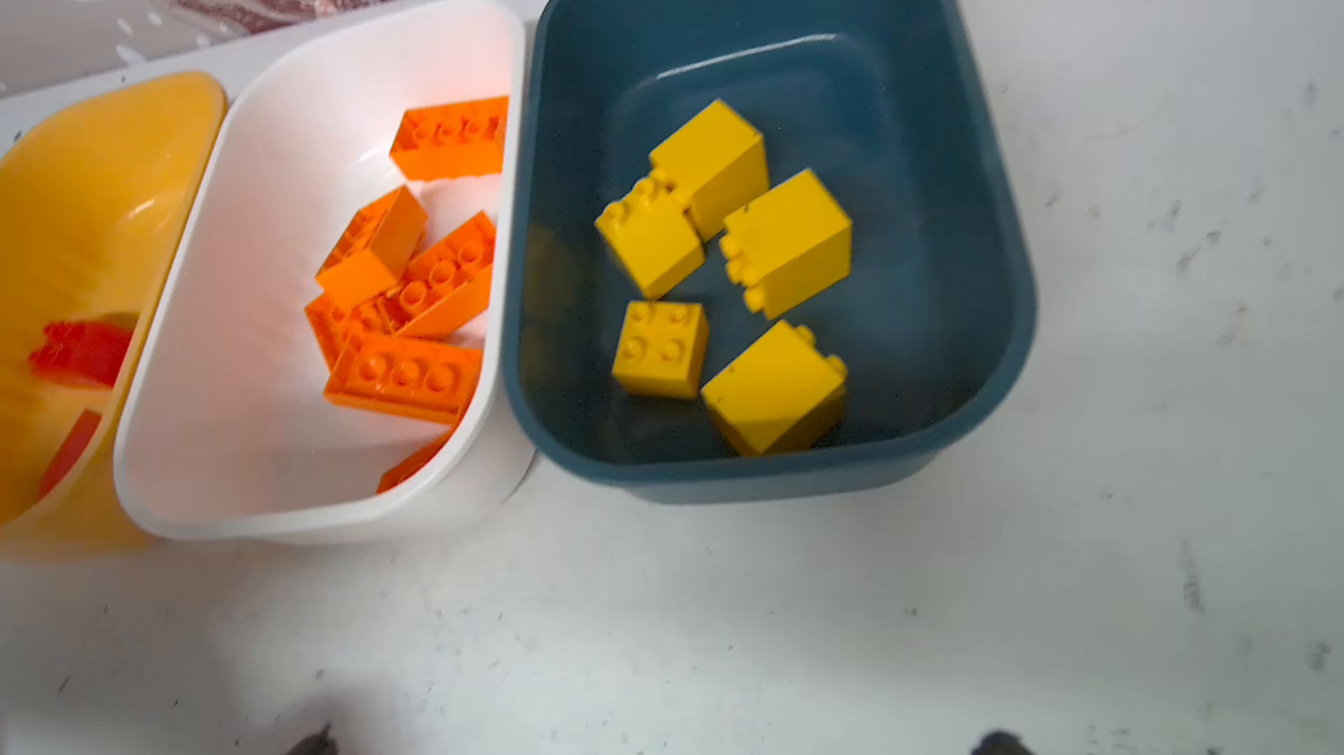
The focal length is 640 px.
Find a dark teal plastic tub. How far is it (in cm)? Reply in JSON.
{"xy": [784, 6], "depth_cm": 30.5}
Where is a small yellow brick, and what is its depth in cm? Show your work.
Location: (645, 227)
Edge pixels: (619, 262), (684, 213)
Size in the image = √((684 − 619)² + (262 − 213)²) = 81 px
True size ≈ 3.4 cm
Distance from the camera = focal length × true size / size in the image = 640 × 3.4 / 81 = 26.9 cm
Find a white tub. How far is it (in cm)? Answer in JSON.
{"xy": [240, 455], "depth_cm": 29.3}
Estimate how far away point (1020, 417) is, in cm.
23.0
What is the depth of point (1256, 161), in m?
0.244
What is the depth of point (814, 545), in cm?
23.1
